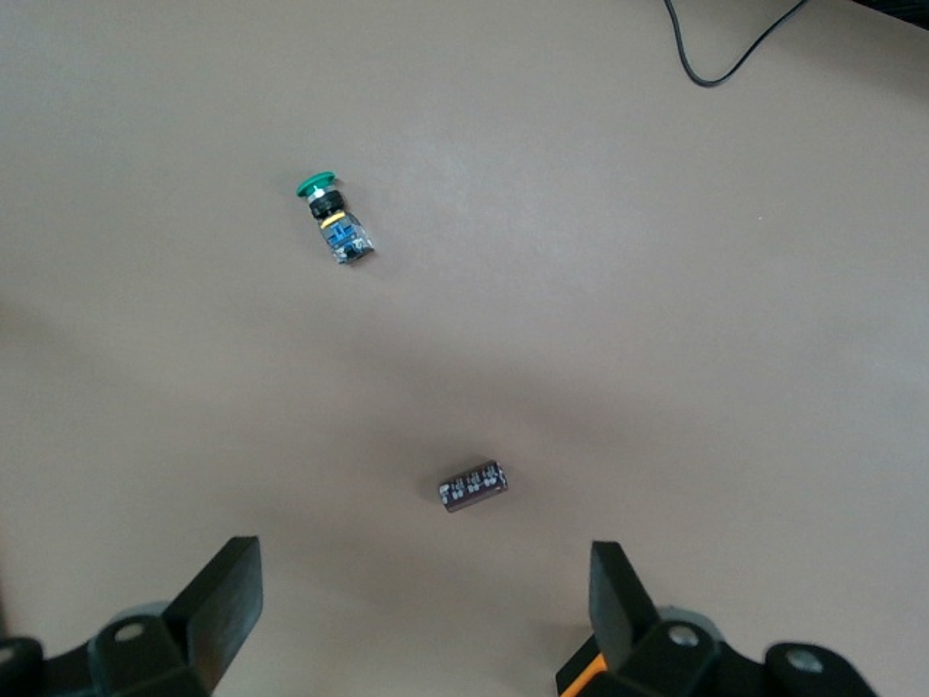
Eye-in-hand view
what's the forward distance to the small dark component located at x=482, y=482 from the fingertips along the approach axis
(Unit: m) 0.359 metres
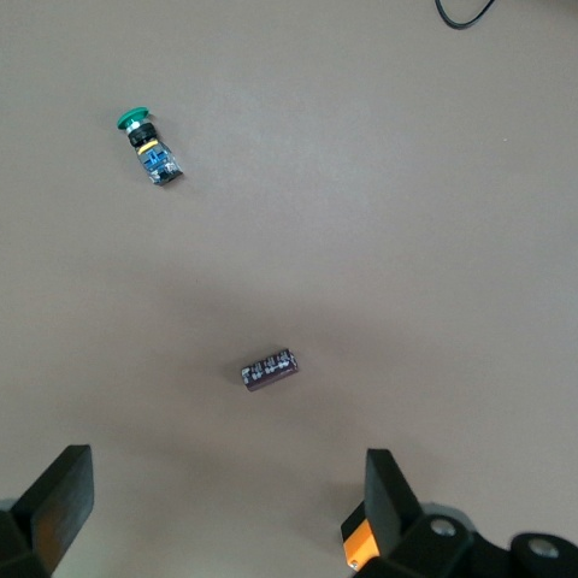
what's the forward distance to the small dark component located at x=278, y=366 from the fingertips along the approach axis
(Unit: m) 0.362 metres
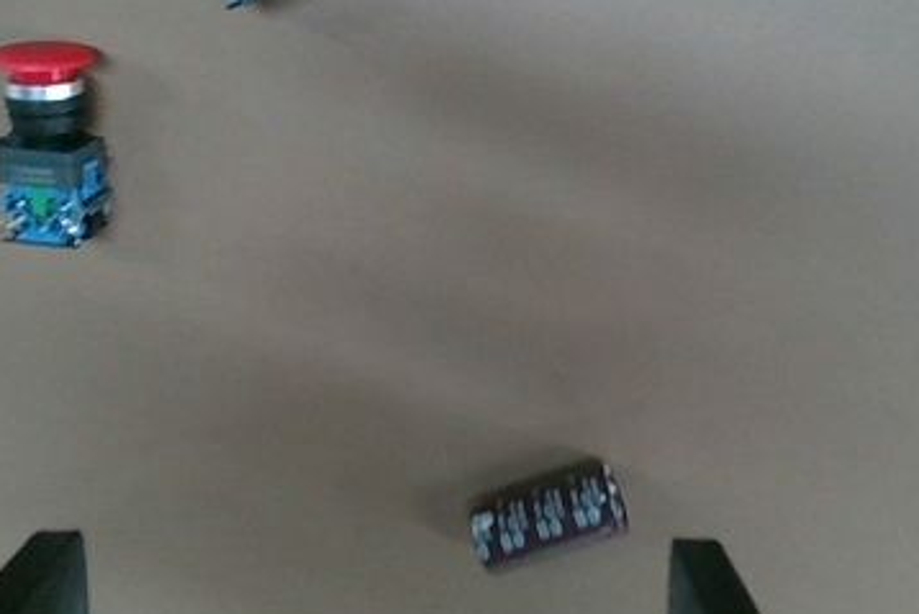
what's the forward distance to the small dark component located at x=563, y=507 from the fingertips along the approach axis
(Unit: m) 0.237 metres
